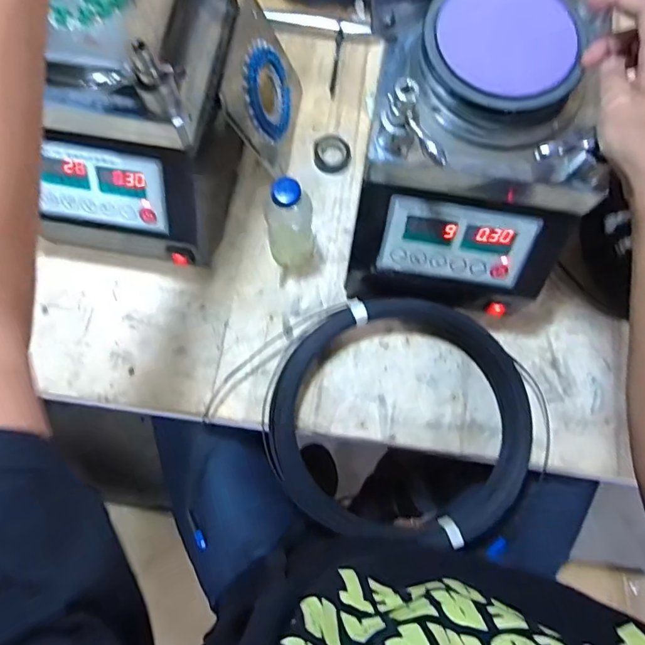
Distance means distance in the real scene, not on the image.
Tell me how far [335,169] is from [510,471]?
462 mm

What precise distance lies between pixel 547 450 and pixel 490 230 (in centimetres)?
29.2

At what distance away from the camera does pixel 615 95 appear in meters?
0.368

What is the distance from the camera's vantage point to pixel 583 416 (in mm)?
626

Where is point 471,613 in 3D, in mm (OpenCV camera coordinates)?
(93, 181, 304)

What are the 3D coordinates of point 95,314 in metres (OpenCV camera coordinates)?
(-0.303, -0.010, 0.650)

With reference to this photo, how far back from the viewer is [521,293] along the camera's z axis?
1.831 ft

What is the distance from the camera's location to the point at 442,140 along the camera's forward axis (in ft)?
1.503

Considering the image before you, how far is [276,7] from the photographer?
77.8 cm

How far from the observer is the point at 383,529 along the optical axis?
57.6cm

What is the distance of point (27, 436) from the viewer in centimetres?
21.0

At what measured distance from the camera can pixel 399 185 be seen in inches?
19.09

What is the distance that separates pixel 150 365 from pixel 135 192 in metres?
0.225

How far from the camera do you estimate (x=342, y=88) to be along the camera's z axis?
73.2cm

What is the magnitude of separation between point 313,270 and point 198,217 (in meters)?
0.183

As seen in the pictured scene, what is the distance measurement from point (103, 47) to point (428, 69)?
287mm

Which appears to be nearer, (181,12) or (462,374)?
(181,12)

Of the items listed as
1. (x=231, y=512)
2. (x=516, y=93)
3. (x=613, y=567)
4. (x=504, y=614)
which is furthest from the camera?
(x=613, y=567)

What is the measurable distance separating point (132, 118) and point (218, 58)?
0.140 m

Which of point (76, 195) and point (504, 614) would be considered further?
point (76, 195)

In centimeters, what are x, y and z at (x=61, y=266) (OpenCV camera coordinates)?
(-35.1, -7.4, 65.3)

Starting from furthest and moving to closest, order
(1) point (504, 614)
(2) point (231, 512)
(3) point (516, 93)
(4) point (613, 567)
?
(4) point (613, 567) > (2) point (231, 512) > (3) point (516, 93) > (1) point (504, 614)
